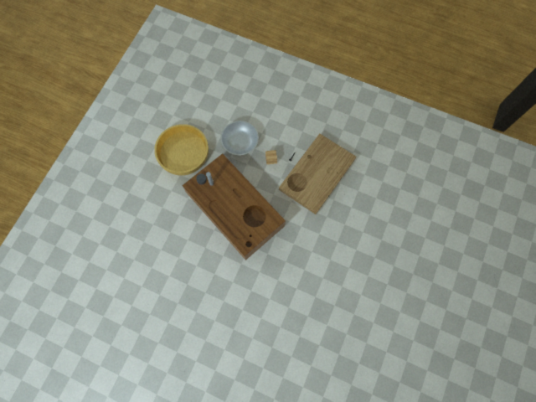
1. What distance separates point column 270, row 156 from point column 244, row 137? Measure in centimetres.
9
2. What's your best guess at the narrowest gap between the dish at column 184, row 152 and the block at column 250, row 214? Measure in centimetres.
2
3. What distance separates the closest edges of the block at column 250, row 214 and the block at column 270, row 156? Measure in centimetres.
7
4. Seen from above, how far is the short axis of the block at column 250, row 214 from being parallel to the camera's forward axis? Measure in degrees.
48
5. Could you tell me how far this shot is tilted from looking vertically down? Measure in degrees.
18
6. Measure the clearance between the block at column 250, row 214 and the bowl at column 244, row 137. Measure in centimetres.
2
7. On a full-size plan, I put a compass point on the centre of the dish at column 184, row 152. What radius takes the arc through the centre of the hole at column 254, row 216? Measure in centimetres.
25
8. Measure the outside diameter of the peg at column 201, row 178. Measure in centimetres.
2
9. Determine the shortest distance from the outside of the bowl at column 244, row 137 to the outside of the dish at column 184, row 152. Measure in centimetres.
3
